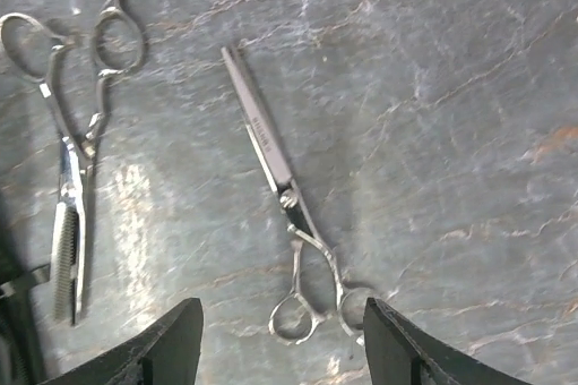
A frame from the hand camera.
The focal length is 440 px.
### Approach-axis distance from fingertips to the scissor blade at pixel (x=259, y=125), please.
about 94mm

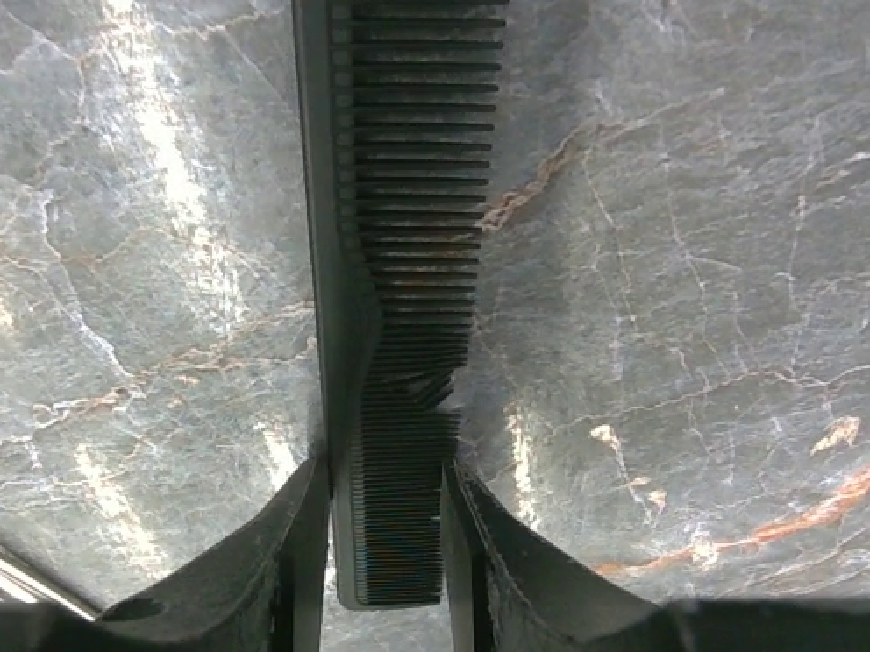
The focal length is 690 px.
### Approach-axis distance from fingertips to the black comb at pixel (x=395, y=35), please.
about 15mm

